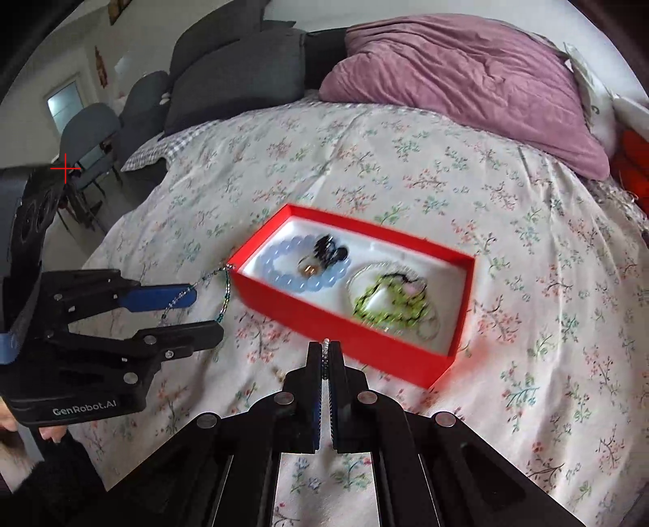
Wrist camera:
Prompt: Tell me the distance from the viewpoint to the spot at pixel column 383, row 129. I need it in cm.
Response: 36.2

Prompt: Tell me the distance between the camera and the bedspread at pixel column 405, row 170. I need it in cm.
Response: 31.8

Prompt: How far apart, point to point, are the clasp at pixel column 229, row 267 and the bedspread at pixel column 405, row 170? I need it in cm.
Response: 27.5

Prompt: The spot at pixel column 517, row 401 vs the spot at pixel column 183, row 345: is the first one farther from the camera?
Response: yes

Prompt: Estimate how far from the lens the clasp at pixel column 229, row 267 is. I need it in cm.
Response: 18.7

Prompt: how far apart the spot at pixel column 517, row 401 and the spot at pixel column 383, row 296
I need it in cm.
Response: 14.5

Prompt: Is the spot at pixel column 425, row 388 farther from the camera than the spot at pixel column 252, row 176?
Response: no

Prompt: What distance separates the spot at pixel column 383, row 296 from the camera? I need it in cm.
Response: 18.2

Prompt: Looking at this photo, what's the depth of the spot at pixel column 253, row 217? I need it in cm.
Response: 30.5

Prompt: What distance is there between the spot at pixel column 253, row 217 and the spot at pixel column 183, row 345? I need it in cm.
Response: 22.2

